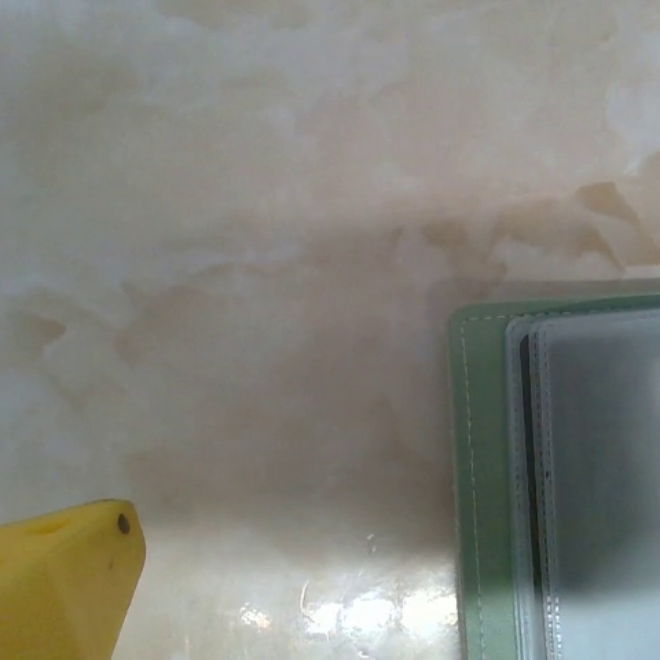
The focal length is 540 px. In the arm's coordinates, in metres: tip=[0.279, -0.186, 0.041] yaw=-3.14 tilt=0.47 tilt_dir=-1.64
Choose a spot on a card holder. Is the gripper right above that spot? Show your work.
Card holder: at (475, 468)
Going straight down, the gripper lands at: (404, 485)
Offset right in the image ≈ 0.015 m
Offset up in the image ≈ 0.005 m
Image right, in the arm's axes = (cos(yaw), sin(yaw)) = (cos(-3.14), sin(-3.14)) = (-1.000, -0.002)
Image up, in the arm's axes = (-sin(yaw), cos(yaw)) = (0.002, -1.000)
Move = offset right · image right + offset up · image up = 0.015 · (-1.000, -0.002) + 0.005 · (0.002, -1.000) = (-0.015, -0.005) m
Goal = tip + move = (0.279, -0.186) + (-0.015, -0.005) = (0.264, -0.191) m
Length of the move = √((-0.015)² + (-0.005)²) = 0.016 m
Lined up (within 0.02 m)? 0.016 < 0.02, so yes
